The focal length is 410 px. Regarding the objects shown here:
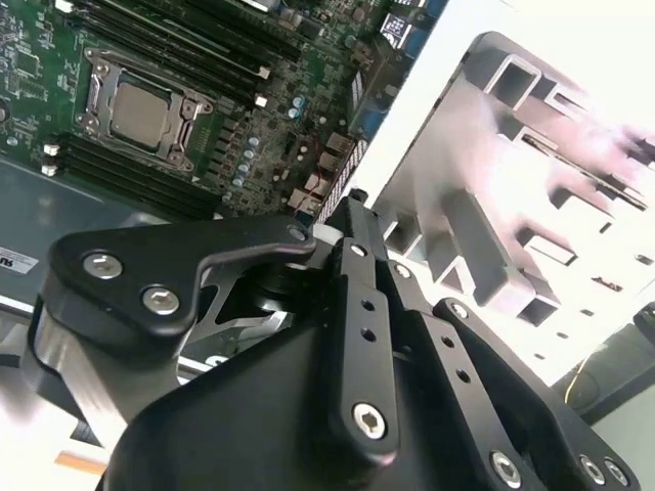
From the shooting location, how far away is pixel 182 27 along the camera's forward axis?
29.6cm

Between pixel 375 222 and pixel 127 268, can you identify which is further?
pixel 375 222

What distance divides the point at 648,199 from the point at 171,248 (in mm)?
438

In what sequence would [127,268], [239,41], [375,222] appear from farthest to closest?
1. [239,41]
2. [375,222]
3. [127,268]

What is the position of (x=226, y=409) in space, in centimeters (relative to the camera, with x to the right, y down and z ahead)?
(-1.6, 2.6, 6.4)

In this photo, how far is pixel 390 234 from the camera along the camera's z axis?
0.372 metres

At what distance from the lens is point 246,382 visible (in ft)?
0.230

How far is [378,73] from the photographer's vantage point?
20.8 centimetres

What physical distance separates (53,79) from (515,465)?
1.289 ft

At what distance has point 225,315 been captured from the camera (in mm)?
109

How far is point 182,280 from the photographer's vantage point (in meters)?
0.080

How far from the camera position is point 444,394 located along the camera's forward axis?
0.262 ft

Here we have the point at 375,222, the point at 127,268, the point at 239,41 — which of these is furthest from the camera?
the point at 239,41

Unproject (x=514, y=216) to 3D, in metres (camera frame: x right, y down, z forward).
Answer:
(0.178, -0.025, 0.381)

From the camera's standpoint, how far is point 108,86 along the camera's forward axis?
1.038 ft

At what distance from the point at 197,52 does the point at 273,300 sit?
10.33 inches

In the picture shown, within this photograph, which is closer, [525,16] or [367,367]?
[367,367]

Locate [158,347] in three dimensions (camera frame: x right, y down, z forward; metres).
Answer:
(-0.029, 0.018, 0.070)

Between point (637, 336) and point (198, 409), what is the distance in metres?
1.921

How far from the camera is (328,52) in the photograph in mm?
304

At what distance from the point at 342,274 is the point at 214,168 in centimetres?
27.3

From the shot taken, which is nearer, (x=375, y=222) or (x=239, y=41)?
(x=375, y=222)

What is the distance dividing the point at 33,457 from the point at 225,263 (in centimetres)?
44.7
